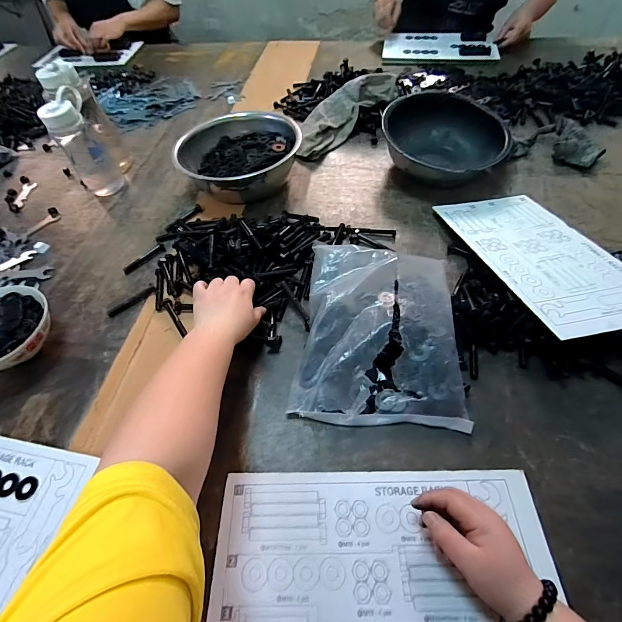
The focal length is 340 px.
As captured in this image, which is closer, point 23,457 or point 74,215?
point 23,457

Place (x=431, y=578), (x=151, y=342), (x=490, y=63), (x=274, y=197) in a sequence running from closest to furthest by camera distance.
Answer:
(x=431, y=578) → (x=151, y=342) → (x=274, y=197) → (x=490, y=63)

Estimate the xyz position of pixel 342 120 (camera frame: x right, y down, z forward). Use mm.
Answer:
(74, -445, 803)

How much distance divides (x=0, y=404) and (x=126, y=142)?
26.45 inches

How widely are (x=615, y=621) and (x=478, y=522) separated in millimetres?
164

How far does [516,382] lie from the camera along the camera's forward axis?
45.3 centimetres

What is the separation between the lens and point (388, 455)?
40.5cm

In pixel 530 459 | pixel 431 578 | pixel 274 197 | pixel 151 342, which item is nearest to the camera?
pixel 431 578

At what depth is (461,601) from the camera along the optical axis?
0.324 m

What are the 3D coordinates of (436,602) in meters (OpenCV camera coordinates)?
(0.119, 0.275, 0.325)

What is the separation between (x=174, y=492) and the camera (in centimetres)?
23.4

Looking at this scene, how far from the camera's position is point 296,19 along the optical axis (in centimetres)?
197.6

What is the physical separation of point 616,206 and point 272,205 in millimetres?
647

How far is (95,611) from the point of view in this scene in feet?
0.522

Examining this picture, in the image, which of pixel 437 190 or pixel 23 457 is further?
pixel 437 190

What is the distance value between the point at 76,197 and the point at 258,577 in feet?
2.624

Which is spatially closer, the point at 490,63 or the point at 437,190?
the point at 437,190

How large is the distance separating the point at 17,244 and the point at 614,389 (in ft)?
3.291

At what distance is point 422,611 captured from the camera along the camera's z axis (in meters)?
0.322

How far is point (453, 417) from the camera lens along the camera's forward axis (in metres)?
0.417

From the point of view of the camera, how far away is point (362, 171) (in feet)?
2.429

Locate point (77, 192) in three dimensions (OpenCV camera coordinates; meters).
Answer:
(-0.518, -0.263, 0.763)

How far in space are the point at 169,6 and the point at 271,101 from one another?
0.883 meters
